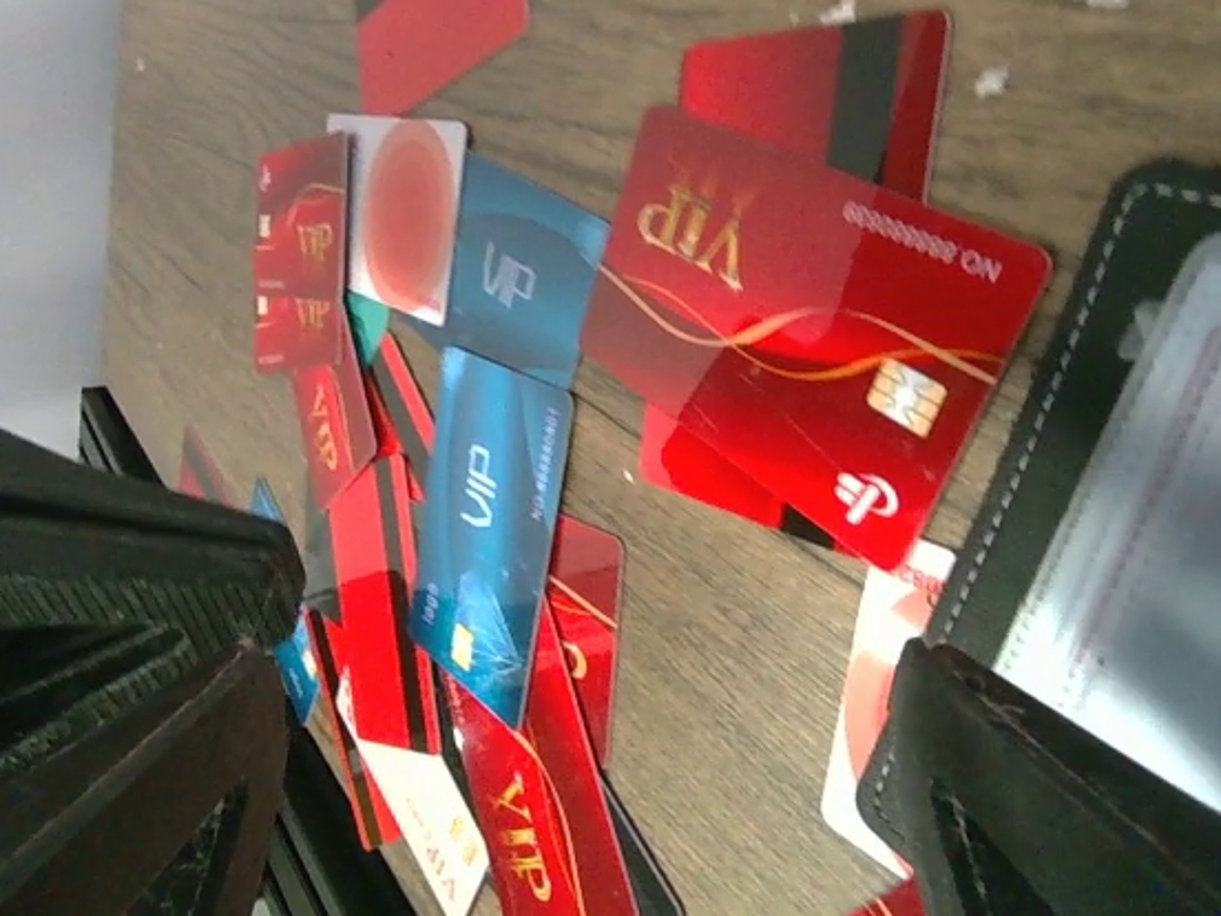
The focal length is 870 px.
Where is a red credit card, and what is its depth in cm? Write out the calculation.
Position in the image: (821, 324)
Edges: (743, 470), (854, 178)
Size in the image = √((854 - 743)² + (470 - 178)²) = 312 px
Real size ≈ 5.4 cm
Depth = focal length × real size / size in the image = 870 × 5.4 / 312 = 15.1 cm
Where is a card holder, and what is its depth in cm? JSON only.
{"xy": [1169, 206], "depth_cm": 10.2}
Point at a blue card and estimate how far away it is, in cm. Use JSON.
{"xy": [505, 423], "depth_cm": 21.3}
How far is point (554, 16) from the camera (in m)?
0.195
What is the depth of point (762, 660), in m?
0.156
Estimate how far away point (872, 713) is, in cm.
13.8
